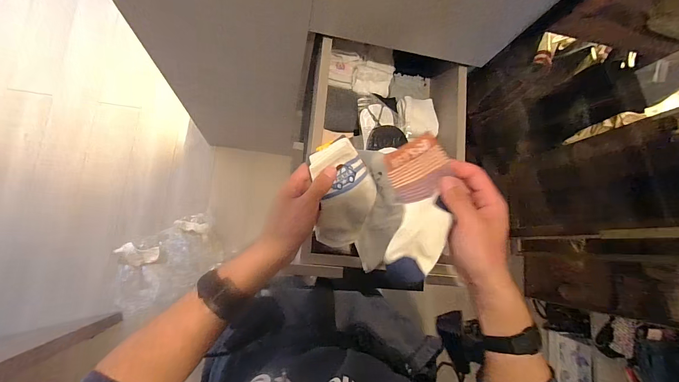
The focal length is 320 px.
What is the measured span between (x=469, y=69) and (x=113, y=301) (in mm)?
1480

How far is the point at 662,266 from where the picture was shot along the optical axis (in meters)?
1.02

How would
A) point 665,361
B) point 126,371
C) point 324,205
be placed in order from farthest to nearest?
1. point 665,361
2. point 324,205
3. point 126,371

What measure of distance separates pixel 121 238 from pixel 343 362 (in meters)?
1.35

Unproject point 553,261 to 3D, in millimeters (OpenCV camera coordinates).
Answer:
(958, 317, 1450)

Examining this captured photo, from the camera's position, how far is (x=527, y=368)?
1.135 feet

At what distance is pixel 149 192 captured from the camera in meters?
1.41

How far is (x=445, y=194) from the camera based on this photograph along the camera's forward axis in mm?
356

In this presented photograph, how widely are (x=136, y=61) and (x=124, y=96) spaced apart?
0.16 metres

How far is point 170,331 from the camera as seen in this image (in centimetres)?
34.4

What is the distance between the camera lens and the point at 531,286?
1573 millimetres

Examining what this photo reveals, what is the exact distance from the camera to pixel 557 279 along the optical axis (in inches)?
56.96

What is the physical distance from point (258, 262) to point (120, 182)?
132.0 centimetres

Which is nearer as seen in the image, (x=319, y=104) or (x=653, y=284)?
(x=319, y=104)

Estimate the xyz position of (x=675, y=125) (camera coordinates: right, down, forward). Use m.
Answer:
(1.001, -0.195, 0.967)

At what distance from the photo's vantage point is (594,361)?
1241 mm

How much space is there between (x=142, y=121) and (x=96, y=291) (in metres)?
0.72

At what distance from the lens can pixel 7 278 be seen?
1230 millimetres

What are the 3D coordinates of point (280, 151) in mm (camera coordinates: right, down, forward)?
(-203, -136, 1110)

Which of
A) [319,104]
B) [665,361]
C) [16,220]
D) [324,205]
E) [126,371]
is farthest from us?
[16,220]

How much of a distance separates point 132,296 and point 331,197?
122.5cm

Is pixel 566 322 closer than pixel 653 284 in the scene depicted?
No
